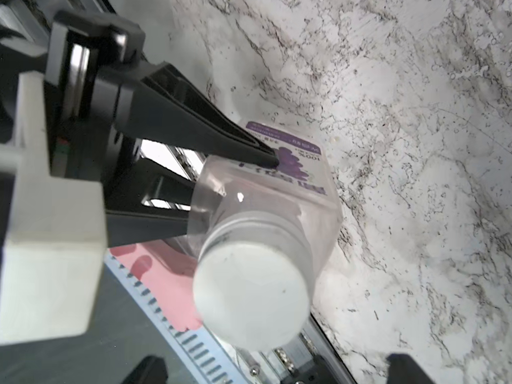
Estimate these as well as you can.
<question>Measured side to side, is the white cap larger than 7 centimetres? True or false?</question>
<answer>False</answer>
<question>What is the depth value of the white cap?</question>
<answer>12.1 centimetres</answer>
